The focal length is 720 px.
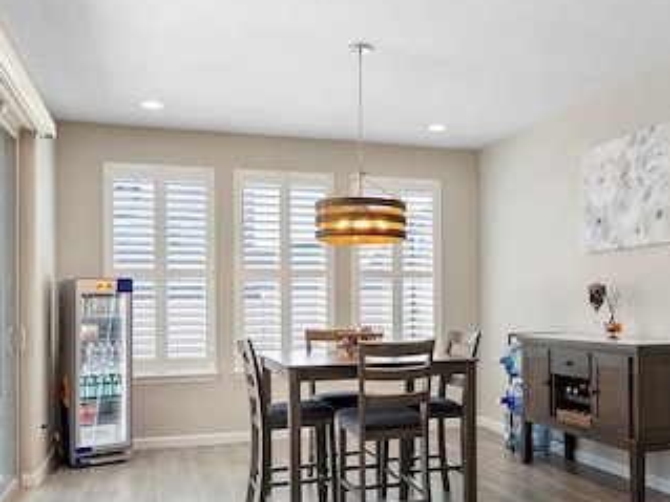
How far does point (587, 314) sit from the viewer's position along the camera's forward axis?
5.19 metres

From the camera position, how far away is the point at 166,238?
20.8 feet

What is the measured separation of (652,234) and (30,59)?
4.05 m

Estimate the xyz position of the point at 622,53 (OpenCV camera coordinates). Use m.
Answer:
(1.77, -1.21, 4.35)

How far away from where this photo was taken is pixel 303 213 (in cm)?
665

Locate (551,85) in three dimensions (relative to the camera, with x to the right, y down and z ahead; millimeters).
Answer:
(1516, -1154, 4982)

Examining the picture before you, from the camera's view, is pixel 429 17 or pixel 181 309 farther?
pixel 181 309

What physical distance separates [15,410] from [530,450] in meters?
3.62

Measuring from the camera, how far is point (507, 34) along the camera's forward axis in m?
4.09

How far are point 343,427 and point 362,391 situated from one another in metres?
0.44

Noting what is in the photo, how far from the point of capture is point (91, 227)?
6201 millimetres

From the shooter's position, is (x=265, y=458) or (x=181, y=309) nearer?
(x=265, y=458)

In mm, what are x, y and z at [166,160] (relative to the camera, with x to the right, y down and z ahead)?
(-1425, -763, 6394)

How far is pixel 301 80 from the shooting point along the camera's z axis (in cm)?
497

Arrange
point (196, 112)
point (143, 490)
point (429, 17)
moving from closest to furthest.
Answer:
point (429, 17)
point (143, 490)
point (196, 112)

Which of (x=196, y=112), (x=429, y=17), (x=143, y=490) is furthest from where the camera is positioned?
(x=196, y=112)

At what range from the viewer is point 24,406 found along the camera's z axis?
16.4 ft

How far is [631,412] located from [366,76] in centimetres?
272

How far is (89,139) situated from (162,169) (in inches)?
24.4

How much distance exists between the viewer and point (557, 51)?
14.2ft

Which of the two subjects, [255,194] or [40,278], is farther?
[255,194]

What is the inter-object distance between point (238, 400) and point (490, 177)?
314cm

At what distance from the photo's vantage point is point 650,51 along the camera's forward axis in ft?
14.1
